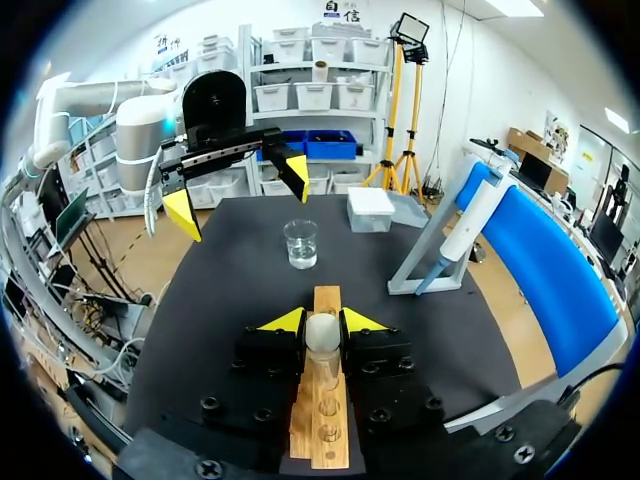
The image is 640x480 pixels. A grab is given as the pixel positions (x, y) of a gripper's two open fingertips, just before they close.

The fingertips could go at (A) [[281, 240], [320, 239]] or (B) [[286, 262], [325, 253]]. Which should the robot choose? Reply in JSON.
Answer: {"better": "A", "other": "slips"}

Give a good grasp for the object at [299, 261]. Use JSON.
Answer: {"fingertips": [[280, 242], [322, 239]]}

